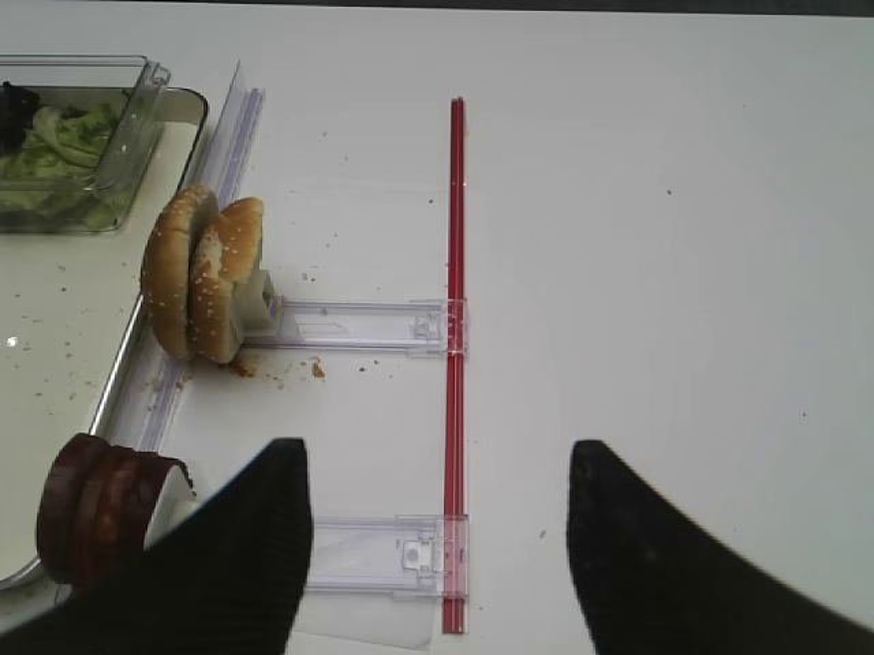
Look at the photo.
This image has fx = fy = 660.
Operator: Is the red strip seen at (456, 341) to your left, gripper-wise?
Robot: no
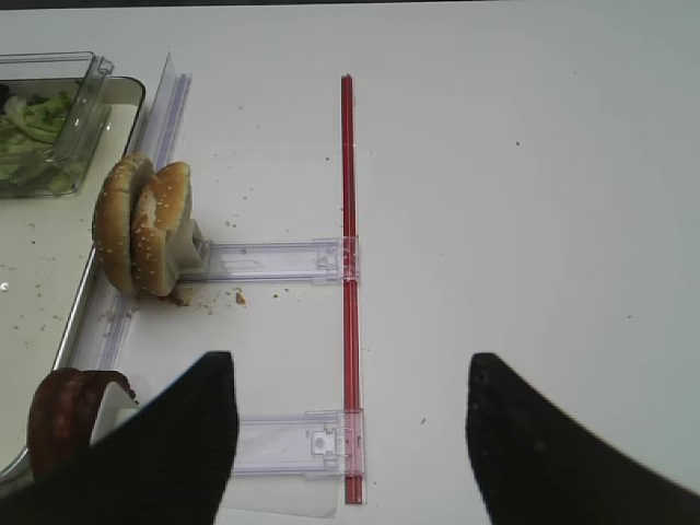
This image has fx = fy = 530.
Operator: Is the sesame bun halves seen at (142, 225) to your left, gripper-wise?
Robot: yes
